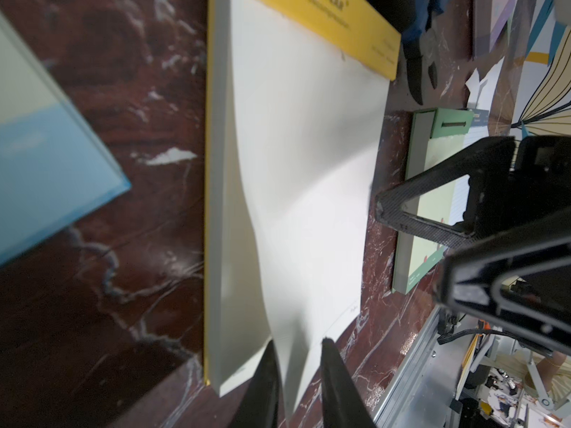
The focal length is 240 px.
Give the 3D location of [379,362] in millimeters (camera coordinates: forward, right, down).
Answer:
(238, 97, 142)

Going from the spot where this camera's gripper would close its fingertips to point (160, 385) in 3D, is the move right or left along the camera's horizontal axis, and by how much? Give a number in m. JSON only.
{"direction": "left", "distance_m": 0.051}

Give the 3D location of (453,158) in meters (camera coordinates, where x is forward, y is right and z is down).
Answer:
(0.126, 0.092, -0.028)

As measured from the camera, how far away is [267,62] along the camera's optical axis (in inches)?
3.06

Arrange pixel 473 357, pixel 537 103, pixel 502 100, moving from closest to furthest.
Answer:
pixel 502 100 < pixel 537 103 < pixel 473 357

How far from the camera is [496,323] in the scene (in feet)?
0.23

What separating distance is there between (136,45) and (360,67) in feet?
0.28

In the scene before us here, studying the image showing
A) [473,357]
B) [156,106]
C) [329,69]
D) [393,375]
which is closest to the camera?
[156,106]

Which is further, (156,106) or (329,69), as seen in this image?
(329,69)

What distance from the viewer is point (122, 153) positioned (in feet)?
0.23

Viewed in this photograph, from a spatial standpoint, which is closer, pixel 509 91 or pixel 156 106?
pixel 156 106

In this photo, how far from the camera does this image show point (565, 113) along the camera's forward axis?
44.8 centimetres

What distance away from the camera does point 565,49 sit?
1.379ft

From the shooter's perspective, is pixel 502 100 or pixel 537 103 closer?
pixel 502 100

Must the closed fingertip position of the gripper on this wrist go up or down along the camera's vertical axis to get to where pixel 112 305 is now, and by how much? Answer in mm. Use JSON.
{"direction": "up", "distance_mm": 24}

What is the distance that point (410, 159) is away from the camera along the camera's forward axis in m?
0.18

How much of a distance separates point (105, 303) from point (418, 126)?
19.6cm

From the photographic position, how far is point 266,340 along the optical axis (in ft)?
0.35

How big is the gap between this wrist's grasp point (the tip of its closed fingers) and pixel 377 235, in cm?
11.0

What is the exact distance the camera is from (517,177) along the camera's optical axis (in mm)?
128

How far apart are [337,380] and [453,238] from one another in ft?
0.36

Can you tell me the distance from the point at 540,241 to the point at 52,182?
0.12 meters

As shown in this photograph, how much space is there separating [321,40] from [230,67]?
0.119 ft

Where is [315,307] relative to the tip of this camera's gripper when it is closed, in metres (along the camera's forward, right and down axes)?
(0.029, 0.010, -0.005)

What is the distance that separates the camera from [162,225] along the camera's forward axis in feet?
0.26

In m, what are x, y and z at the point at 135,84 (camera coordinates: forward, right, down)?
(0.067, -0.040, -0.033)

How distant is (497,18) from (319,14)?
0.26 metres
